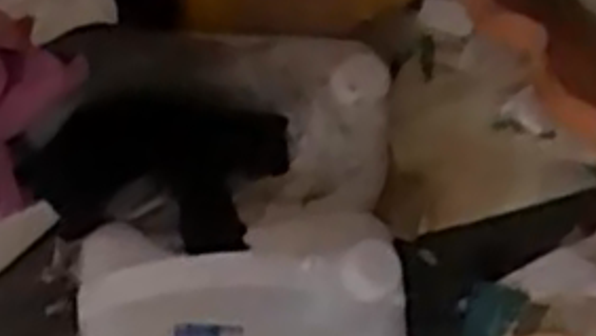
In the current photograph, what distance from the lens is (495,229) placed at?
1.42 metres

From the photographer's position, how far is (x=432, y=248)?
1428 millimetres

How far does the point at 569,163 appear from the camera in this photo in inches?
56.74

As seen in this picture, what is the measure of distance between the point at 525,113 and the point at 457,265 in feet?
0.59

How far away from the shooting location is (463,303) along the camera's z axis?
1.41m

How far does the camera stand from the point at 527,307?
139.6 cm

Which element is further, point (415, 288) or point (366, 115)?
point (415, 288)

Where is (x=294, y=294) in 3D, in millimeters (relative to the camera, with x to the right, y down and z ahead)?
(-2, 94, 1012)

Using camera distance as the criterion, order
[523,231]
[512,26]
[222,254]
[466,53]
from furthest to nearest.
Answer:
[466,53] > [523,231] > [222,254] > [512,26]

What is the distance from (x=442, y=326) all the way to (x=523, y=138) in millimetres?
222

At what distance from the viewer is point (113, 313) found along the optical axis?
3.379ft

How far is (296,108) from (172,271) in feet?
0.56

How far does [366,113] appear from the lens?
1094mm

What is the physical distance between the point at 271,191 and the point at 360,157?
77 millimetres

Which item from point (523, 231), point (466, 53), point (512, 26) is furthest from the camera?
point (466, 53)

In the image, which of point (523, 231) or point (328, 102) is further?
point (523, 231)

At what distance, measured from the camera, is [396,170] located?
1459mm

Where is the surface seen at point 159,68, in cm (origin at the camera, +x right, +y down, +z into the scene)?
(-11.3, -8.1, 110.7)

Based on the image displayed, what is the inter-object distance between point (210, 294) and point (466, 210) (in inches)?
18.91

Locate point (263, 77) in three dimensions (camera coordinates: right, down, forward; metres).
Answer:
(-0.028, -0.073, 1.092)

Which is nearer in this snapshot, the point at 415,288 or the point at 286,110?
the point at 286,110

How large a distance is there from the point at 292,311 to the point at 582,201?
507mm

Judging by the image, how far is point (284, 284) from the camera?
3.321 feet
